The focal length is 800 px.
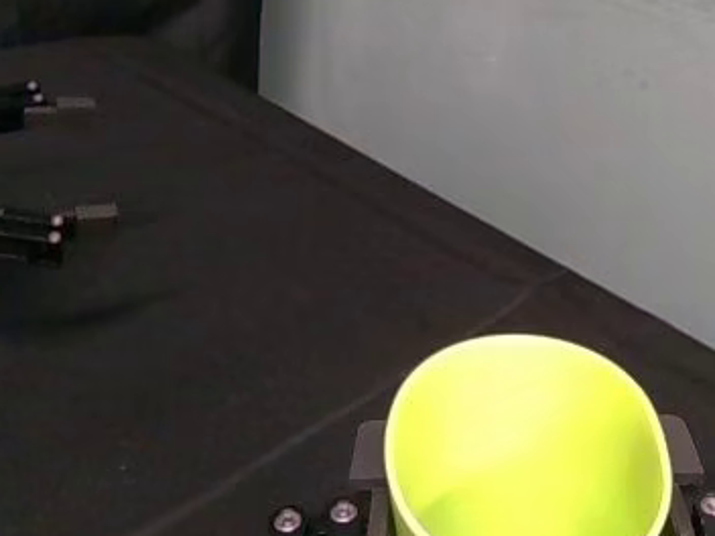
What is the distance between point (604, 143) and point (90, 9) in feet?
1.781

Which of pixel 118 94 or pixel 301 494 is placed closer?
pixel 301 494

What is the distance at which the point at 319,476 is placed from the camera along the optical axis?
38.5cm

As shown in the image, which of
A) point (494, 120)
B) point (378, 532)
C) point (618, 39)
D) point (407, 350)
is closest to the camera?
point (378, 532)

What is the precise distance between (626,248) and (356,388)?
0.475 meters

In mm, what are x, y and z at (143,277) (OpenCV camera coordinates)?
(-128, 4, 509)

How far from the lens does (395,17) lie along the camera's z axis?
97.3 centimetres

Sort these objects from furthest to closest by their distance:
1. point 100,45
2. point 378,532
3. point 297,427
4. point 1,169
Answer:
point 100,45, point 1,169, point 297,427, point 378,532

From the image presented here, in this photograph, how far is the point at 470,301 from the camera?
50.2cm

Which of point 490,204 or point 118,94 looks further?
point 490,204

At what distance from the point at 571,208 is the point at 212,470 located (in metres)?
0.571

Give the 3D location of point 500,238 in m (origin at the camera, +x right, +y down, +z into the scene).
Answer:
(0.103, -0.021, 0.567)

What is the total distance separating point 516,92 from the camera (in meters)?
0.856

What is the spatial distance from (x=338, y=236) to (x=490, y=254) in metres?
0.106

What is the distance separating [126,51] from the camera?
82.9 cm

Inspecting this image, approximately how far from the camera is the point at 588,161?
31.87 inches

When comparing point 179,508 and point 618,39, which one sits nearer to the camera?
point 179,508

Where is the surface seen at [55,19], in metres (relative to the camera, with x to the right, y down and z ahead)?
(-0.298, -0.250, 0.827)

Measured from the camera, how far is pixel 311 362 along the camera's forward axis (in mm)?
450

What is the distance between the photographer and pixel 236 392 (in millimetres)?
428

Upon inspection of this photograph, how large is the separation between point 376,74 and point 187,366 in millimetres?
673

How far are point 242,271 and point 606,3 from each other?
453mm

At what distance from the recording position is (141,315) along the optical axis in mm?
479
